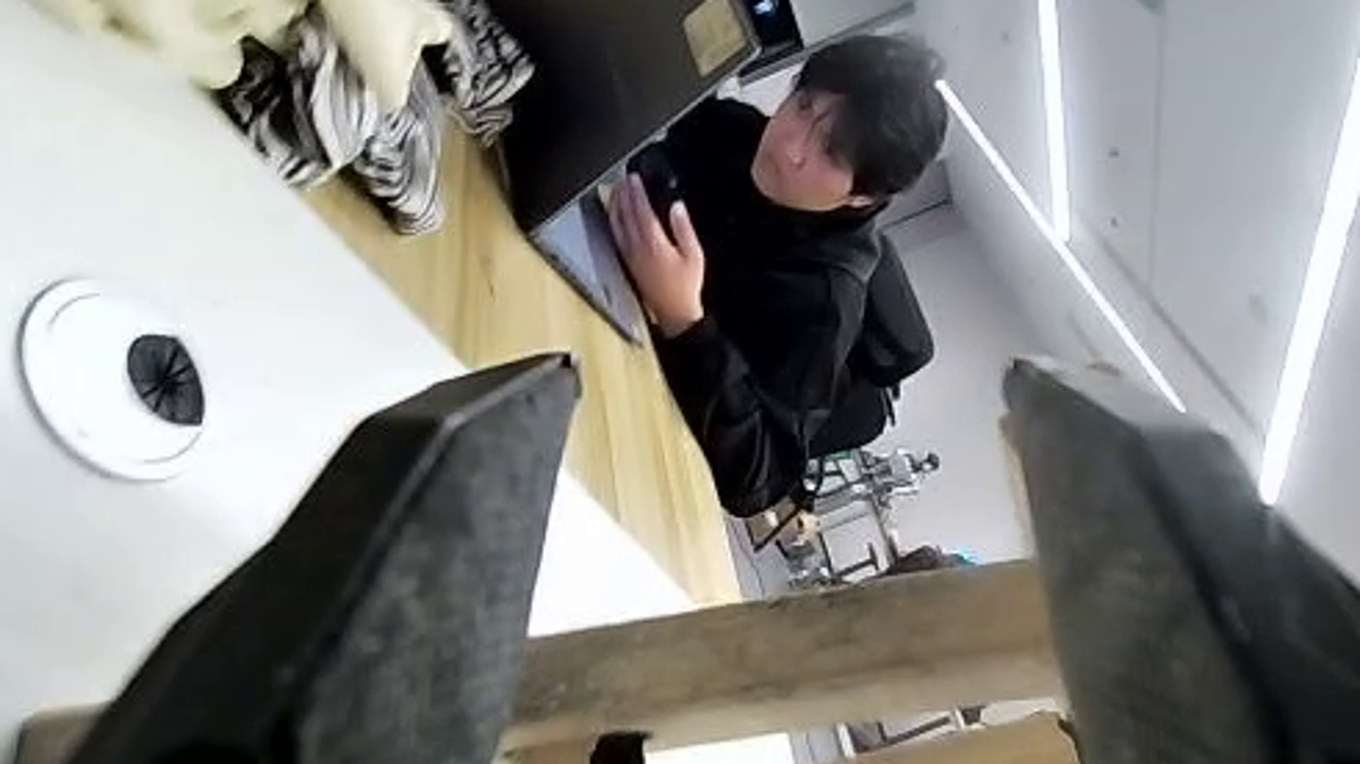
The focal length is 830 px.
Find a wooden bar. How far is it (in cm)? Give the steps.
Location: (923, 643)
Endpoints: (767, 601), (785, 730)
Size in the image = sqrt((785 - 767)**2 + (730 - 601)**2) = 130 px
Actual size ~ 1.9 cm
Distance from the camera = focal length * actual size / size in the image = 830 * 1.9 / 130 = 12.1 cm
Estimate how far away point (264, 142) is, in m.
0.365
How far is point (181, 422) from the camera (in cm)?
25.7
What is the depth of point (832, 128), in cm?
100.0
